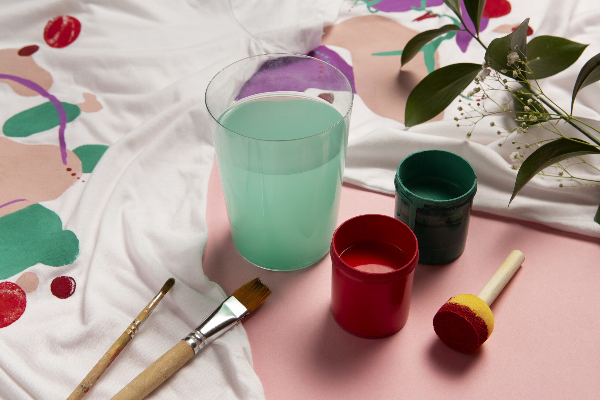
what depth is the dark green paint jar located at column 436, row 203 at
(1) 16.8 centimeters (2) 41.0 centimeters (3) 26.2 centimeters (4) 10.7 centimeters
2
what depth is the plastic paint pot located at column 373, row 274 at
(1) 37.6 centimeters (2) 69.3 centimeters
1
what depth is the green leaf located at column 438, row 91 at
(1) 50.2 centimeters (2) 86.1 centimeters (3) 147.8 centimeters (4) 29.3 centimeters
1
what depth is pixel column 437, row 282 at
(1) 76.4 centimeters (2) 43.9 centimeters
2
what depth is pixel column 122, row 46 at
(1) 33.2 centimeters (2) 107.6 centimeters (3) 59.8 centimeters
3
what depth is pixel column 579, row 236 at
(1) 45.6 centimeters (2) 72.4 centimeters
1
